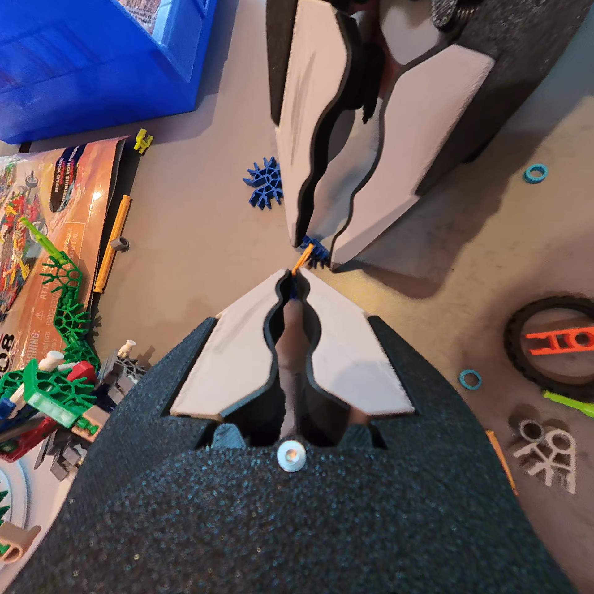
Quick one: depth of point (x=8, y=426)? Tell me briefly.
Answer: The camera is separated from point (x=8, y=426) by 11.3 centimetres.
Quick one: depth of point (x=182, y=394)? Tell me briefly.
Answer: The camera is separated from point (x=182, y=394) by 6.8 centimetres.
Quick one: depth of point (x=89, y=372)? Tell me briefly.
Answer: The camera is separated from point (x=89, y=372) by 14.1 centimetres.
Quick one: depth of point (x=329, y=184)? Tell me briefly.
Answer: The camera is separated from point (x=329, y=184) by 16.8 centimetres.
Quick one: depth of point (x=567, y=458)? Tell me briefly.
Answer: The camera is separated from point (x=567, y=458) by 10.6 centimetres.
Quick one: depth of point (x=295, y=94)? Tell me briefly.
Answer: The camera is separated from point (x=295, y=94) by 10.3 centimetres.
